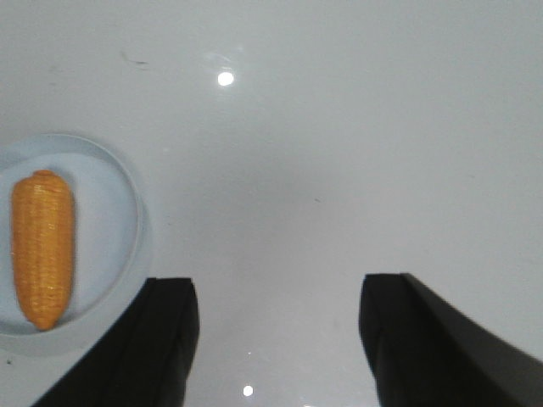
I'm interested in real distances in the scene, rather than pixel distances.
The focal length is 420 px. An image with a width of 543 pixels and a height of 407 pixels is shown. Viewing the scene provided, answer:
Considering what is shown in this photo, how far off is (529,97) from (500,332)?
227mm

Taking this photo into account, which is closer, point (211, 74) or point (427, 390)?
point (427, 390)

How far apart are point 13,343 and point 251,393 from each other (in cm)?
21.2

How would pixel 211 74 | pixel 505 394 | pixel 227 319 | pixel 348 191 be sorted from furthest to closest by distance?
pixel 211 74
pixel 348 191
pixel 227 319
pixel 505 394

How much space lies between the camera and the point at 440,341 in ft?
0.277

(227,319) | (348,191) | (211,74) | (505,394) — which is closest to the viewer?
(505,394)

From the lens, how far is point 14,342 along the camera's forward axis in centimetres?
36.9

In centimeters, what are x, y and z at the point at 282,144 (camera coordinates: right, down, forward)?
(1.3, -4.8, 40.7)

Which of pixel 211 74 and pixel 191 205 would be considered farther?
pixel 211 74

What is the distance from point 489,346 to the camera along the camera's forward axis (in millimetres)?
77

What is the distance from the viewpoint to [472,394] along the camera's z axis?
0.072 metres

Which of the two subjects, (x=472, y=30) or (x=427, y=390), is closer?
(x=427, y=390)

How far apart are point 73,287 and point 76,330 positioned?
0.121ft

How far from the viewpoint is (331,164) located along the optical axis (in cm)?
40.0

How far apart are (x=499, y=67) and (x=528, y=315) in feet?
0.783

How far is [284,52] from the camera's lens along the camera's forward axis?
431 mm

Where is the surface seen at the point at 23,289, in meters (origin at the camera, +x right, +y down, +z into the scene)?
(-0.203, 0.079, 0.349)

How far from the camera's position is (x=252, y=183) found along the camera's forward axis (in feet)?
1.305

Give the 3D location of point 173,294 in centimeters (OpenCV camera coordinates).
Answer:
(-2.3, 2.4, 10.0)

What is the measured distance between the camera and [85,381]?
0.246 feet

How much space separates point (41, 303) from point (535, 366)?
1.215 feet

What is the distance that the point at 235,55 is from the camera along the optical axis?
432 mm
